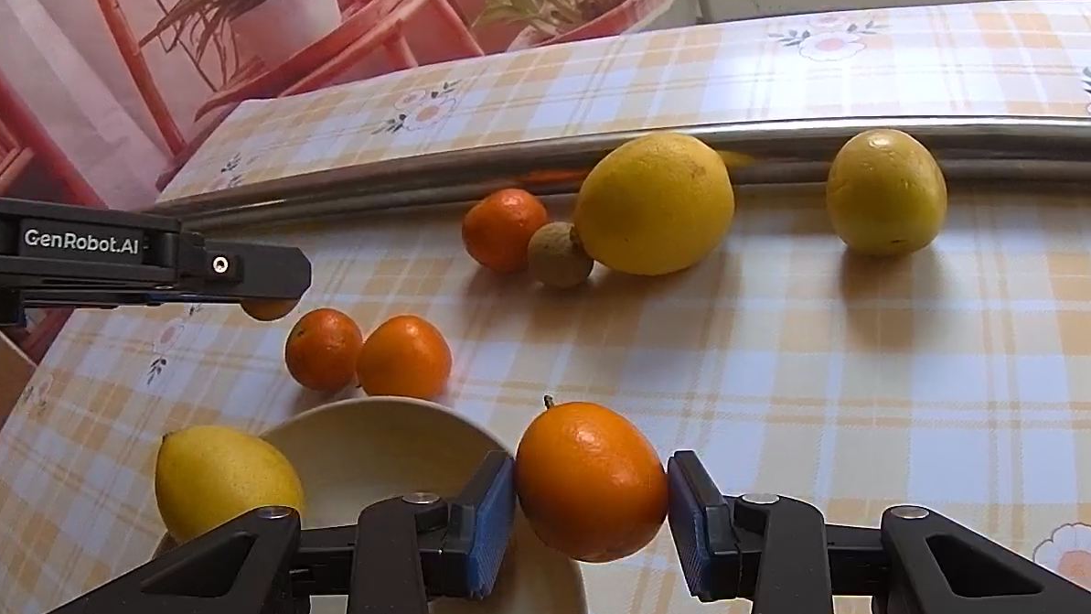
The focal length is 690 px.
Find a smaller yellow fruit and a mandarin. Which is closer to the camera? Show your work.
Smaller yellow fruit: pixel (559, 261), depth ≈ 28.1 cm
Mandarin: pixel (589, 476), depth ≈ 12.8 cm
Compare the depths: 12.8 < 28.1
Answer: mandarin
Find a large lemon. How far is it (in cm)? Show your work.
Location: (656, 203)
Edges: (580, 237), (728, 174)
Size in pixels = √((728 − 580)² + (237 − 174)²) = 161 px
Physical size ≈ 6.2 cm
Depth = focal length × physical size ÷ size in pixels = 690 × 6.2 ÷ 161 = 26.6 cm
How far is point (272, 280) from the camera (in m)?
0.20
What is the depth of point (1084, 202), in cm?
23.0
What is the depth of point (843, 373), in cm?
22.5
